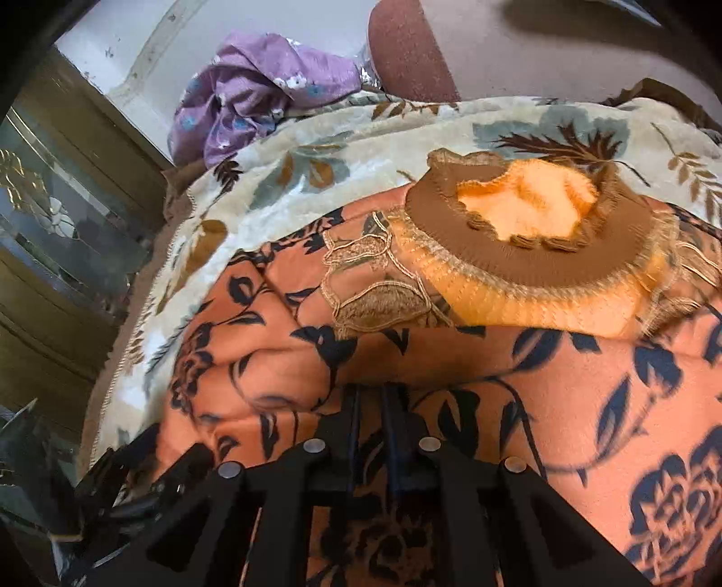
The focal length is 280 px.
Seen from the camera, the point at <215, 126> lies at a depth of 31.8 cm.
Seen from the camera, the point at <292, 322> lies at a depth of 16.7 cm.
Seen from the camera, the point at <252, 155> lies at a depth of 33.0 cm.
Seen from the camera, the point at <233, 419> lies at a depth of 13.5 cm.
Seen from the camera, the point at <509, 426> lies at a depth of 8.8 cm.
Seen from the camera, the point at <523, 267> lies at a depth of 12.2 cm.
